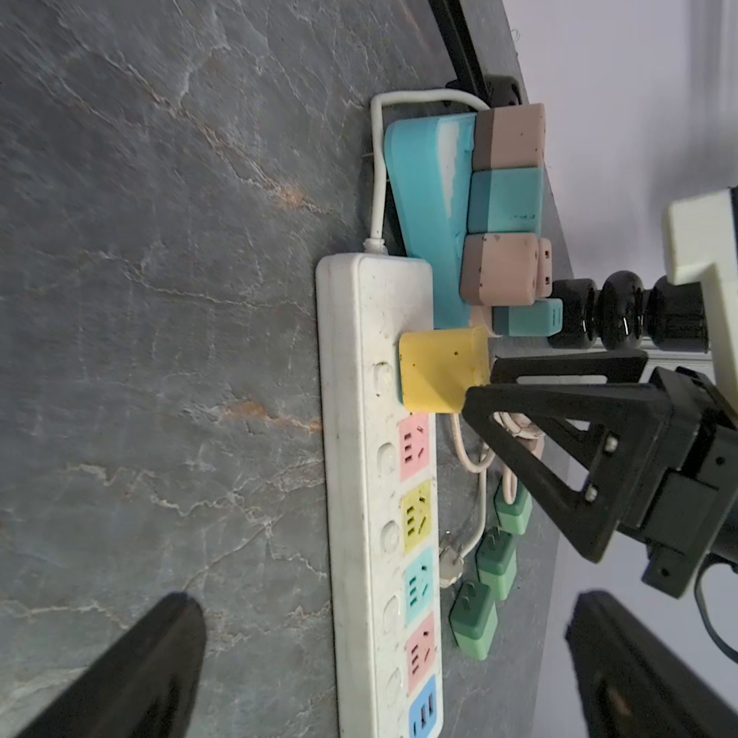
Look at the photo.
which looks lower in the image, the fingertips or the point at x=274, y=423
The fingertips

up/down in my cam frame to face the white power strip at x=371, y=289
up

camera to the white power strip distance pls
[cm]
22.9

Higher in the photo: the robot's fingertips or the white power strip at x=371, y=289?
The white power strip at x=371, y=289

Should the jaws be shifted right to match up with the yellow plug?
Yes

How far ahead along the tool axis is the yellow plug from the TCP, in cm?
14.8

